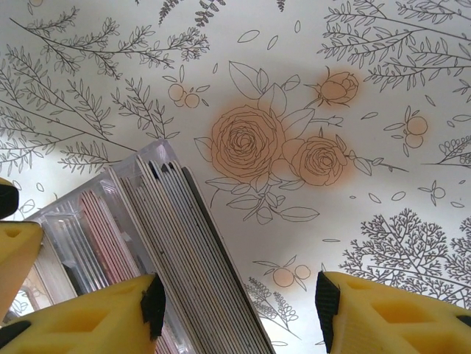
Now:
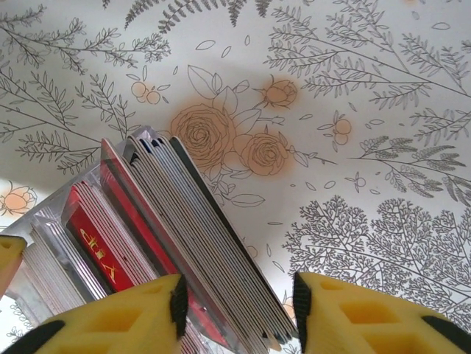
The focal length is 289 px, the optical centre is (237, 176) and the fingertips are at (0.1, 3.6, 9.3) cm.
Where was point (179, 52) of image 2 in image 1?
[219, 47]
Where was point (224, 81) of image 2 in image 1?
[271, 77]
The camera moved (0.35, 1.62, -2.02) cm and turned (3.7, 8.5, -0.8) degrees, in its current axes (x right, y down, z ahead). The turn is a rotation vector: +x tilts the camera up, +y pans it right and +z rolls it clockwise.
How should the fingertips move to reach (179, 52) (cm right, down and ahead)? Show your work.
Same point in image 1: (219, 47)
Lens distortion: small
Corrected for the turn = (219, 47) rotated by (-3.7, -8.5, 0.8) degrees = (178, 66)
Disparity in y = 66 - 52 = 14 px
Pixels from centre = 66 - 176 = -110 px
Depth = (focal length * move down - pixels from centre * move ahead) / disparity = (289 * 1.62 - (-110) * (-2.02)) / 14 = (468.18 - 222.2) / 14 = 245.98 / 14 = 17.6 cm
Right of the camera = (x - centre x) * depth / focal length = (179 - 237) * 17.6 / 289 = -3.5 cm
Down from the camera = (y - centre y) * depth / focal length = (52 - 176) * 17.6 / 289 = -7.6 cm
From the fingertips = (right, down, depth) - fingertips = (-3.5, -7.6, 17.6) - (0.1, 3.6, 9.3) = (-3.6, -11.2, 8.3) cm
Between the fingers? no
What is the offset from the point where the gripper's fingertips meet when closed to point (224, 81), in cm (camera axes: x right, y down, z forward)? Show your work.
Same point in image 1: (271, 77)
Lens distortion: small
Corrected for the turn = (271, 77) rotated by (-3.7, -8.5, 0.8) degrees = (229, 98)
Disparity in y = 98 - 81 = 17 px
Pixels from centre = 98 - 176 = -78 px
Depth = (focal length * move down - pixels from centre * move ahead) / disparity = (289 * 1.62 - (-78) * (-2.02)) / 17 = (468.18 - 157.56) / 17 = 310.62 / 17 = 18.3 cm
Right of the camera = (x - centre x) * depth / focal length = (224 - 237) * 18.3 / 289 = -0.8 cm
Down from the camera = (y - centre y) * depth / focal length = (81 - 176) * 18.3 / 289 = -6.0 cm
From the fingertips = (right, down, depth) - fingertips = (-0.8, -6.0, 18.3) - (0.1, 3.6, 9.3) = (-0.9, -9.6, 9.0) cm
Between the fingers? no
